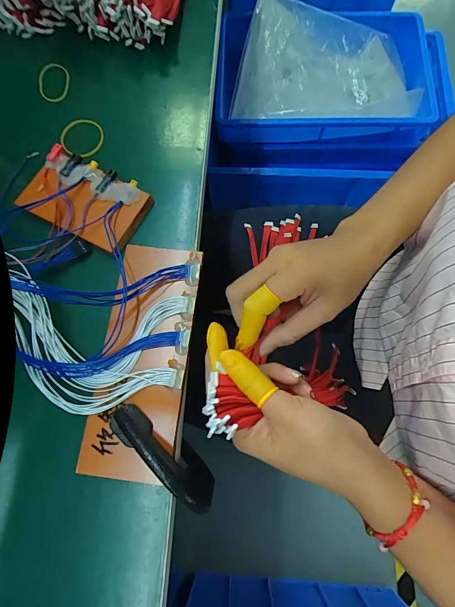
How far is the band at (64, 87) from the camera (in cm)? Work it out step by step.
Opposite edges: (53, 62), (53, 103)
Actual size ≈ 4.8 cm
Apparent size = 103 - 62 = 41 px
Focal length ≈ 340 px
Distance = focal length · actual size / apparent size = 340 · 4.8 / 41 = 39.8 cm
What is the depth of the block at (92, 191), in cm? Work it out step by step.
Opposite edges: (36, 174), (139, 225)
Actual size ≈ 11.5 cm
Apparent size = √((139 - 36)² + (225 - 174)²) = 115 px
Distance = focal length · actual size / apparent size = 340 · 11.5 / 115 = 34.0 cm
